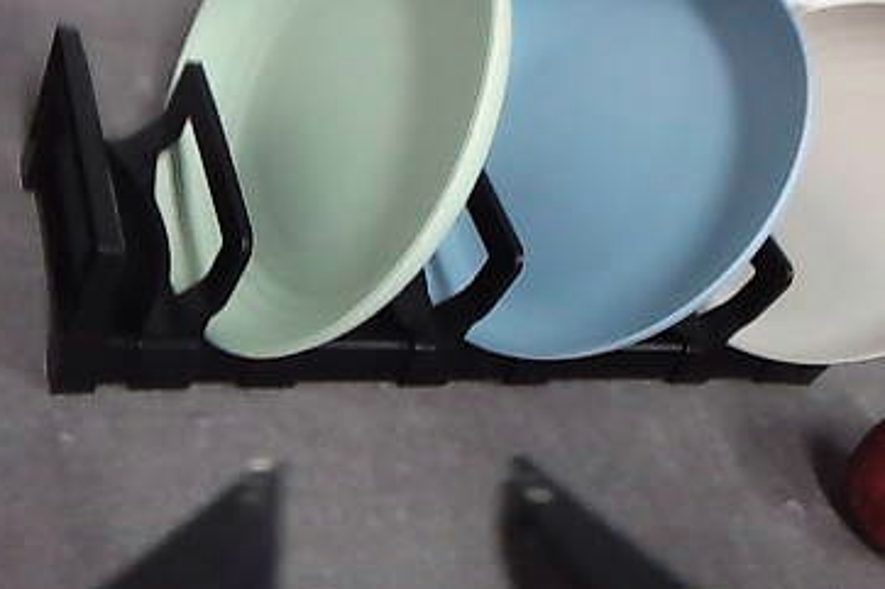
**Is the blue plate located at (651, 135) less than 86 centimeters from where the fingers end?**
Yes

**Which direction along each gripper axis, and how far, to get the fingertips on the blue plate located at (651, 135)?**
11.3 centimeters right; 4.3 centimeters down; 36.5 centimeters forward

